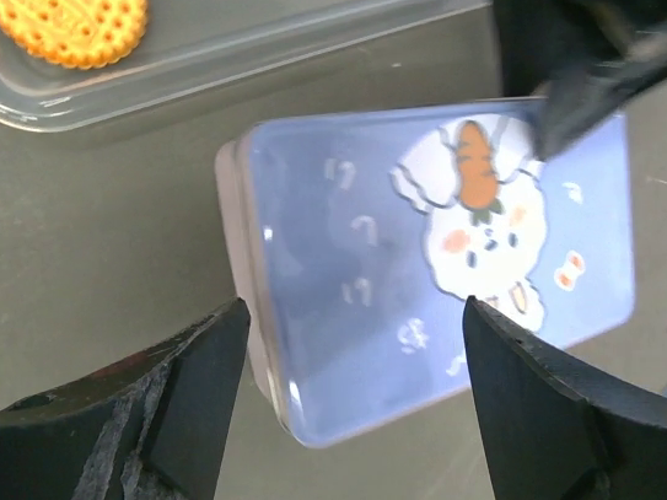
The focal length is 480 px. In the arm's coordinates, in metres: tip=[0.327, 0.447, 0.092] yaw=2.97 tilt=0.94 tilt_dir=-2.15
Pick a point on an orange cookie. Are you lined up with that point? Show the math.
Orange cookie: at (68, 0)
Where the gripper would land, going straight down: (324, 298)
Error right in the picture ≈ -0.078 m
Error up in the picture ≈ 0.100 m
Picture right, in the arm's axes = (cos(yaw), sin(yaw)) = (cos(2.97), sin(2.97)) = (-0.985, 0.171)
Picture up, in the arm's axes = (-sin(yaw), cos(yaw)) = (-0.171, -0.985)
Move = error right × picture right + error up × picture up = -0.078 × (-0.985, 0.171) + 0.100 × (-0.171, -0.985) = (0.060, -0.112) m
Target = tip + move = (0.327, 0.447) + (0.060, -0.112) = (0.387, 0.335) m
Distance to move = √(0.060² + (-0.112)²) = 0.127 m
Lined up (within 0.02 m)? 0.127 ≥ 0.02, so no
